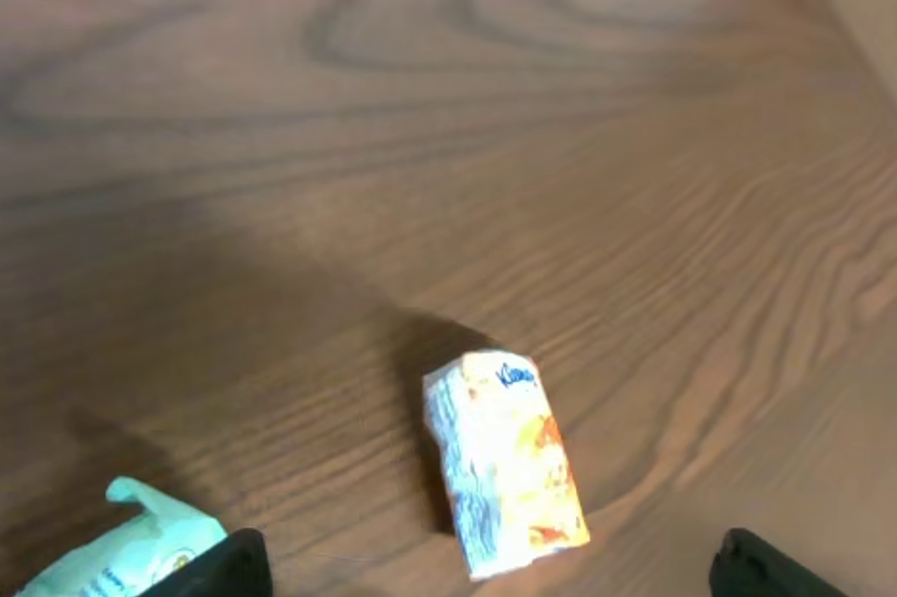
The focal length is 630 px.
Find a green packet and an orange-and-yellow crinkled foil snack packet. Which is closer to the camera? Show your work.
Green packet: at (108, 569), depth ≈ 15.0 cm
Orange-and-yellow crinkled foil snack packet: at (517, 517), depth ≈ 21.0 cm
Compare the depths: 15.0 < 21.0
Closer: green packet
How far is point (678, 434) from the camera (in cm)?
30.7
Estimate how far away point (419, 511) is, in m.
0.23
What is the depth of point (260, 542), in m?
0.10
